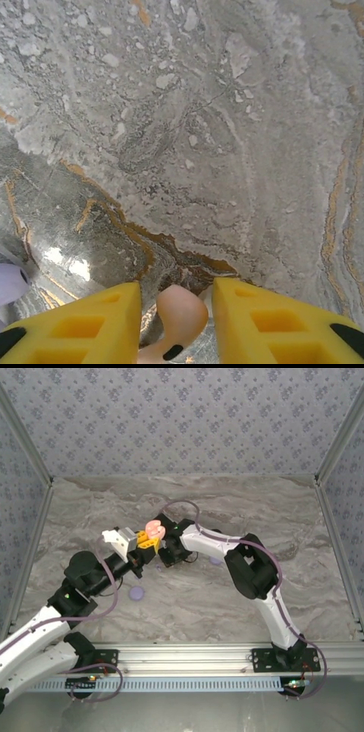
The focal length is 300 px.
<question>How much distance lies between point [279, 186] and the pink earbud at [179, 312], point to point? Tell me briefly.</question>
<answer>Looks like 1.8 inches.</answer>
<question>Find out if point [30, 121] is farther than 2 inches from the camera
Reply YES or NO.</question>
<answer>YES</answer>
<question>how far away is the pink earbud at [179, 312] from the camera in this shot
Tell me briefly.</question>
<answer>3.2 inches.</answer>
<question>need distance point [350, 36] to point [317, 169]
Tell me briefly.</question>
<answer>It comes to 1.4 inches.</answer>
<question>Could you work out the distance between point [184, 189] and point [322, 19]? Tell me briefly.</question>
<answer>It comes to 2.3 inches.</answer>
